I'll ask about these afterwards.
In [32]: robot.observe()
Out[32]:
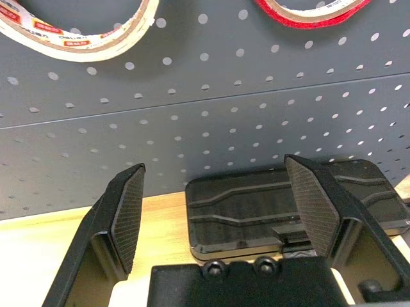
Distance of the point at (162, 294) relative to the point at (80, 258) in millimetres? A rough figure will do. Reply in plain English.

distance from the point at (80, 258) to the point at (162, 294) is roughly 25 mm

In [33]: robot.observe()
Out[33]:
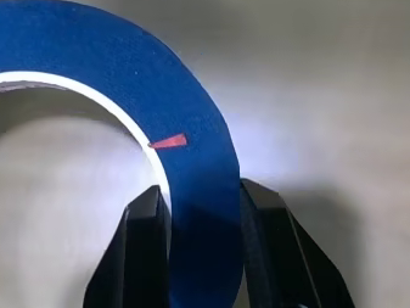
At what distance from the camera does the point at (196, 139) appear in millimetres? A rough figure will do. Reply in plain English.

The point at (196, 139) sits 133 mm from the camera.

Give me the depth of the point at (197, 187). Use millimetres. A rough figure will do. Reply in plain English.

In camera coordinates, the point at (197, 187) has a depth of 132 mm.

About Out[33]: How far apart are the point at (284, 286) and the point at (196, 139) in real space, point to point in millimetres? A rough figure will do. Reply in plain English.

The distance from the point at (284, 286) to the point at (196, 139) is 54 mm.

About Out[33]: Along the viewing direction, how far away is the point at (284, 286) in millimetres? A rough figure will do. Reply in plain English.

The picture puts the point at (284, 286) at a depth of 91 mm.

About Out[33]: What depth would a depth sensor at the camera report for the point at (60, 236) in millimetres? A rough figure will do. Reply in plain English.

Relative to the camera, the point at (60, 236) sits at a depth of 167 mm.

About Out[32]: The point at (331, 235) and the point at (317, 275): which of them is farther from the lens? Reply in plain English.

Ranking the point at (331, 235) and the point at (317, 275) by depth, the farther comes out as the point at (331, 235).

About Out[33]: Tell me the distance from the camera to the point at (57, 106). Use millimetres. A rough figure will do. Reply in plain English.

The distance between the lens and the point at (57, 106) is 173 mm.

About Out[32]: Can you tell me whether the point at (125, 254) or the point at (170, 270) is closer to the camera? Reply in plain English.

Comparing how far the point at (125, 254) and the point at (170, 270) are from the camera, the nearer is the point at (170, 270).

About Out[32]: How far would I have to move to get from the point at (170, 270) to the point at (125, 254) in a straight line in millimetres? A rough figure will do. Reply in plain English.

The point at (125, 254) lies at a distance from the point at (170, 270) of about 29 mm.

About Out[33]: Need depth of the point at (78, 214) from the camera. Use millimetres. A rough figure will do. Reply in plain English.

From where the picture was taken, the point at (78, 214) is about 168 mm away.

